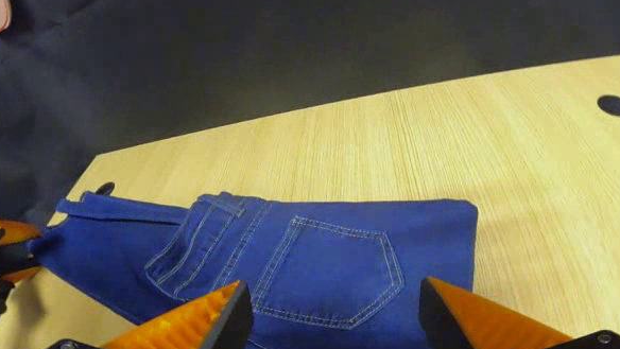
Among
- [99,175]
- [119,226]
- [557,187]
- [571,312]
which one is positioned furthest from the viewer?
[99,175]

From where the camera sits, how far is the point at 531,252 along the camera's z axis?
258 mm

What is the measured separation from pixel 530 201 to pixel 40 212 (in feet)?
3.622

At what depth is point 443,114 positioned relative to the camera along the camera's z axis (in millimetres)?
440

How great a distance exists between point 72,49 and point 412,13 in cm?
55.6

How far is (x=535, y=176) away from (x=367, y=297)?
23.3 centimetres

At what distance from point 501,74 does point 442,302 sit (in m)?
0.473

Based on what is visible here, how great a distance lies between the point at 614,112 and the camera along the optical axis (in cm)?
31.1

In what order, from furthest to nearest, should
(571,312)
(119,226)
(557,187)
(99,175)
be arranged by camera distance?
(99,175), (119,226), (557,187), (571,312)

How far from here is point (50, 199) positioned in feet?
2.431

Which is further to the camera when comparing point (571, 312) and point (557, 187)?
point (557, 187)

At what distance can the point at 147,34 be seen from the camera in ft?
1.412

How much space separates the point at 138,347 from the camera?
9.2 centimetres

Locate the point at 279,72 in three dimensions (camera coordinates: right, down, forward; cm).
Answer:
(-4.7, -17.5, 49.4)

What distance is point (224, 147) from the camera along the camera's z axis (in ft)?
1.840

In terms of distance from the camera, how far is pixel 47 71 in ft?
1.588

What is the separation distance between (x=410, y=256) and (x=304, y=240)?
0.099 metres

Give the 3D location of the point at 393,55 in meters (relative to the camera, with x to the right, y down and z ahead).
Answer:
(0.121, -0.194, 0.454)

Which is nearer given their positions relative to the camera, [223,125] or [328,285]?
[328,285]

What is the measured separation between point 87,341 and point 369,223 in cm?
40.9

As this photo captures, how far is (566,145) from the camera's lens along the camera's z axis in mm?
319

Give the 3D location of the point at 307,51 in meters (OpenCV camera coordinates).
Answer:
(-0.005, -0.199, 0.456)

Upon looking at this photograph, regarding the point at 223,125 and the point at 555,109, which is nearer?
the point at 555,109
